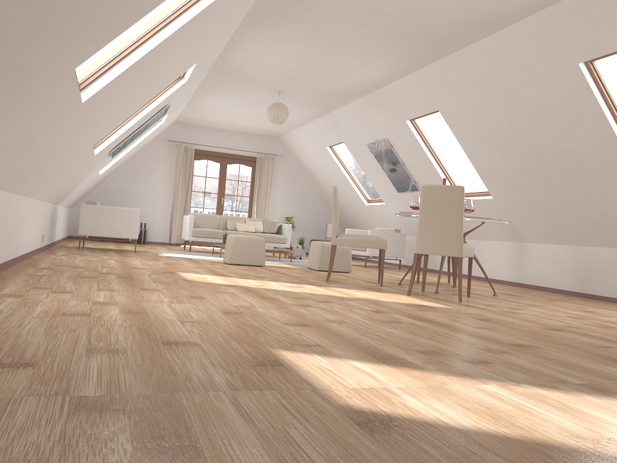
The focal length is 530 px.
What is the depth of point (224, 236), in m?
8.57
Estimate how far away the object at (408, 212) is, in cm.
570.0
